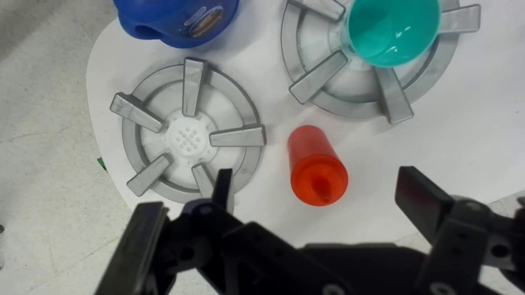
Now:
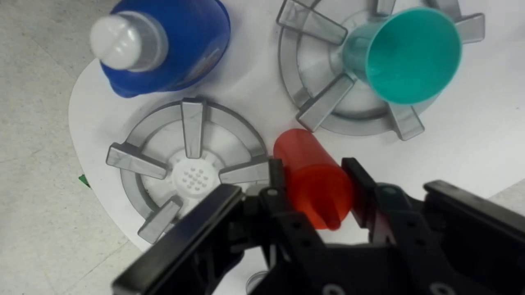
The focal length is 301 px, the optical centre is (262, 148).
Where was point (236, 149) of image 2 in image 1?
[231, 116]
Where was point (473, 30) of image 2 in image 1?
[469, 20]
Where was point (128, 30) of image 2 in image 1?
out of view
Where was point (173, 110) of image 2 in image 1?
[178, 69]
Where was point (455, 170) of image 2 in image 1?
[447, 169]
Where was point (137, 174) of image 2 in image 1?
[136, 126]
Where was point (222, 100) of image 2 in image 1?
[224, 68]
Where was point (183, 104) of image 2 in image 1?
[186, 61]
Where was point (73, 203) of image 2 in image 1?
[87, 182]
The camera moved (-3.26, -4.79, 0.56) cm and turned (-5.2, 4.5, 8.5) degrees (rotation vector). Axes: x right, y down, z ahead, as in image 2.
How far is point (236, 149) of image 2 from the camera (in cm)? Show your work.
Same point in image 1: (231, 116)
Lens distortion: small
With the camera's turn undone = (231, 116) rotated by (5.2, -4.5, -8.5) degrees = (200, 94)
Shift in y = 94 - 149 = -55 px
Pixels from centre = 94 - 148 = -54 px
Depth = (focal length * move down - pixels from centre * move ahead) / shift = (301 * (-4.79) - (-54) * 0.56) / (-55) = (-1441.79 - (-30.24)) / (-55) = -1411.55 / (-55) = 25.7 cm
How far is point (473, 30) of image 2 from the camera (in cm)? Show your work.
Same point in image 1: (469, 20)
Lens distortion: small
With the camera's turn undone = (469, 20) rotated by (5.2, -4.5, -8.5) degrees = (422, -35)
Shift in y = -35 - 30 = -65 px
Pixels from centre = -35 - 148 = -183 px
Depth = (focal length * move down - pixels from centre * move ahead) / shift = (301 * (-4.79) - (-183) * 0.56) / (-65) = (-1441.79 - (-102.48)) / (-65) = -1339.31 / (-65) = 20.6 cm
